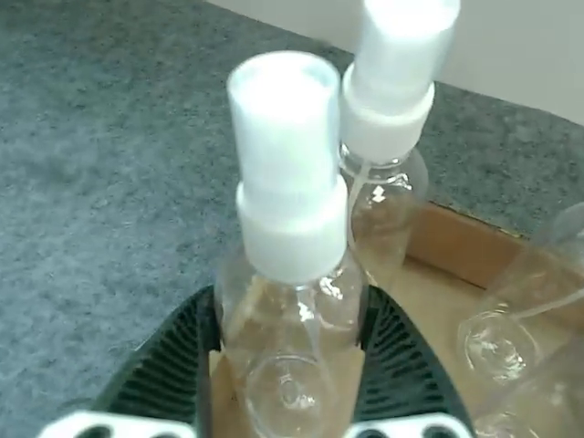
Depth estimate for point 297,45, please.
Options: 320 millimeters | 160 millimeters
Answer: 320 millimeters
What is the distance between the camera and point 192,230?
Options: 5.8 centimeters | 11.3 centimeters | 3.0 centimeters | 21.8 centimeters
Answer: 21.8 centimeters
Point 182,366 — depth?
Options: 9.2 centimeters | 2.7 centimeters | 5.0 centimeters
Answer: 9.2 centimeters
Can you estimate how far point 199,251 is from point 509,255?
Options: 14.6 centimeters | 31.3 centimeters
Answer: 14.6 centimeters
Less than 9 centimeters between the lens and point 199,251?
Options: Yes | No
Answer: No
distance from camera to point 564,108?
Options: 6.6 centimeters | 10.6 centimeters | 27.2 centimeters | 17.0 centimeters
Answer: 27.2 centimeters
